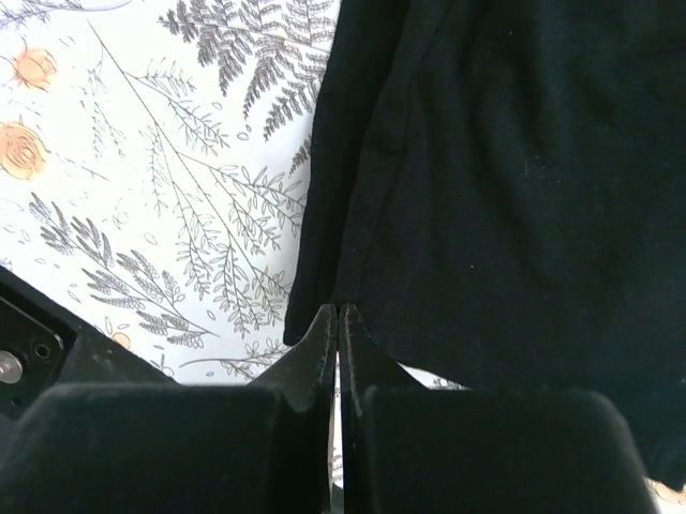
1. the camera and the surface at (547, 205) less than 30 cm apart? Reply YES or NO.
YES
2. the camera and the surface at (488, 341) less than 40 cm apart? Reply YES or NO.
YES
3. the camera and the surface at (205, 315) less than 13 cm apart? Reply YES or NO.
NO
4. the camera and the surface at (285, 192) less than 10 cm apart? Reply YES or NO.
NO
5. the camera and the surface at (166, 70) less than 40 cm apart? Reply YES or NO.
YES
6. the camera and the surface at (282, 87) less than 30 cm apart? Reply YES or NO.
YES
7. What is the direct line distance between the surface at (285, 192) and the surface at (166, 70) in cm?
7.3 cm
